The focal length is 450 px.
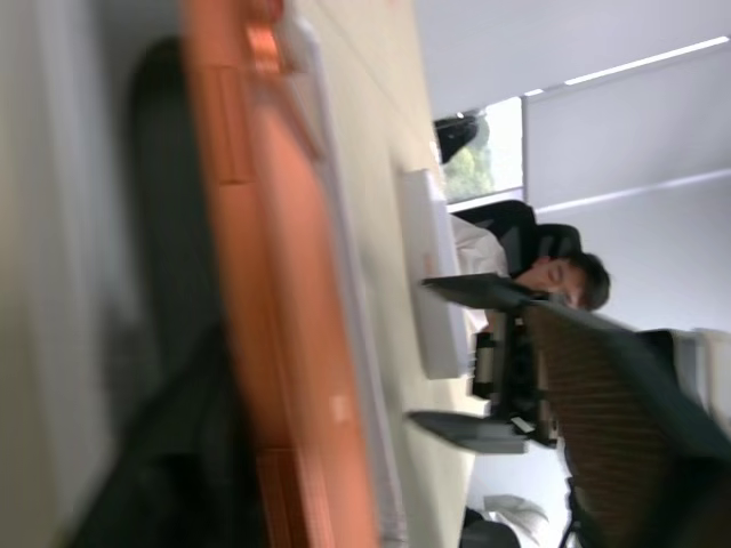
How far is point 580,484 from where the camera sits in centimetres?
7.7

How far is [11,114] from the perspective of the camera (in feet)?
0.25

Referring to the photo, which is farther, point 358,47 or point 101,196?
point 358,47

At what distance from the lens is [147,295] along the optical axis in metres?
0.09

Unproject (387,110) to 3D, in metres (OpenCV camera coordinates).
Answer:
(0.019, -0.148, 0.401)

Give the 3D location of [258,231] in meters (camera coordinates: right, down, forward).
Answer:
(-0.017, -0.007, 0.073)

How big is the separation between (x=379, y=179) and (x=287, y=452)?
0.902ft

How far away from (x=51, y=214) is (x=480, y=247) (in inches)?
41.39

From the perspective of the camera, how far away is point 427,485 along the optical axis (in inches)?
12.48

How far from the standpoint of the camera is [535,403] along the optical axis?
0.23 m

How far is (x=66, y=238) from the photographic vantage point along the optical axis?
8.1 centimetres

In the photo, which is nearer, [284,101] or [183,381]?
[183,381]

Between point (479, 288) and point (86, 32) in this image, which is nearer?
point (86, 32)

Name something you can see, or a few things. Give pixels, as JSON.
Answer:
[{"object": "person", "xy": [571, 280]}]

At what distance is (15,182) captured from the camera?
7.6 centimetres

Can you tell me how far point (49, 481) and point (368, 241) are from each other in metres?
0.22

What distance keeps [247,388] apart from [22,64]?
0.07 metres

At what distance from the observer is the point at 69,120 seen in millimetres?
86
